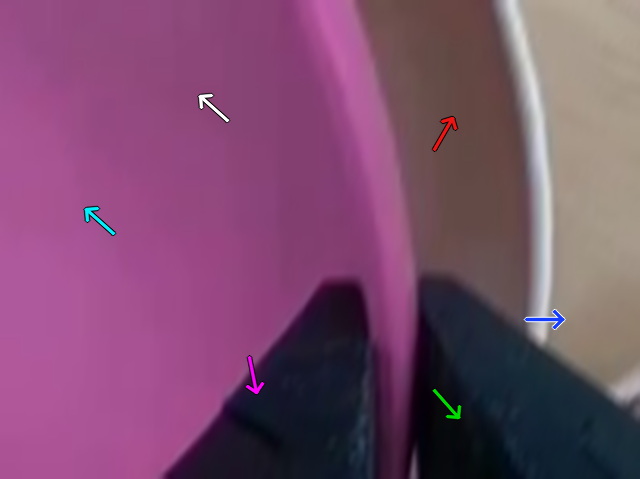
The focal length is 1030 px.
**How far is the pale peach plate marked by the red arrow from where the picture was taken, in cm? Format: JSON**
{"answer_cm": 16.1}

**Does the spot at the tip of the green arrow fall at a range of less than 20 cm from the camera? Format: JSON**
{"answer": true}

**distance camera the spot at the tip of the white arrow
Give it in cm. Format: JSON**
{"answer_cm": 11.6}

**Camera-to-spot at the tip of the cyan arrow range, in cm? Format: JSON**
{"answer_cm": 13.4}

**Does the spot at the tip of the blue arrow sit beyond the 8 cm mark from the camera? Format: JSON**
{"answer": true}

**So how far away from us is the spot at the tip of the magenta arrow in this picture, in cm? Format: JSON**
{"answer_cm": 7.8}

